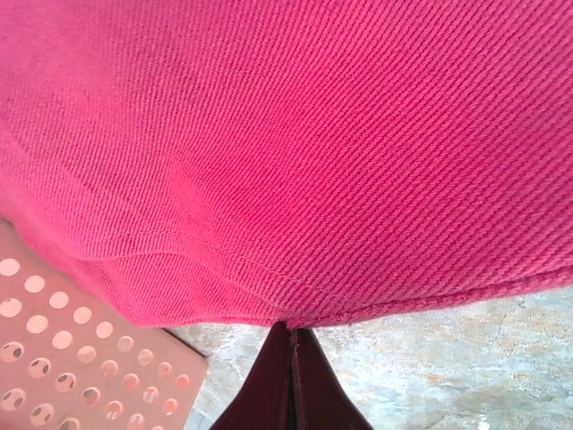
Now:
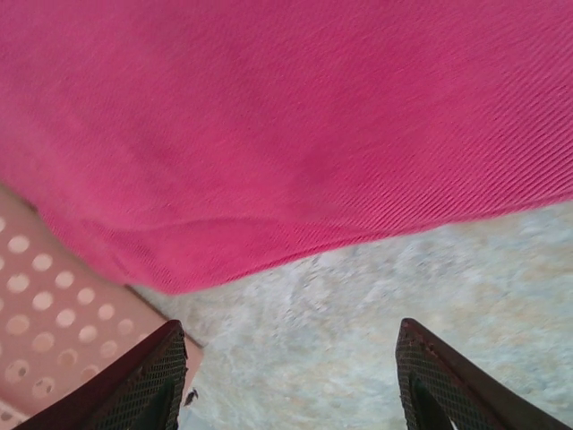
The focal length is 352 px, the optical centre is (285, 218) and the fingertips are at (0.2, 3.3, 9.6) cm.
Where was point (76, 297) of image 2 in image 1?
[73, 317]
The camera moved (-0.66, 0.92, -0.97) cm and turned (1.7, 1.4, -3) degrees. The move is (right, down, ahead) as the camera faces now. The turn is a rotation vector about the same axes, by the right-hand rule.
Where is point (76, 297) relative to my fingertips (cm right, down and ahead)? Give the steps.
Same point in image 1: (73, 317)
Lens distortion: small
With the camera's turn undone = (73, 317) rotated by (-1.7, -1.4, 3) degrees = (54, 318)
Shift in x = 54 - 76 = -22 px
Pixels from centre = 54 - 285 = -231 px
Depth = (focal length * move right - pixels from centre * move ahead) / shift = (352 * (-0.66) - (-231) * (-0.97)) / (-22) = (-232.32 - 224.07) / (-22) = -456.39 / (-22) = 20.7 cm
Right of the camera = (x - centre x) * depth / focal length = (76 - 285) * 20.7 / 352 = -12.3 cm
Down from the camera = (y - centre y) * depth / focal length = (297 - 218) * 20.7 / 352 = 4.6 cm
From the fingertips = (right, down, depth) - fingertips = (-12.3, 4.6, 20.7) - (0.2, 3.3, 9.6) = (-12.5, 1.3, 11.1) cm
If I closed now, would that point be between the fingertips? no
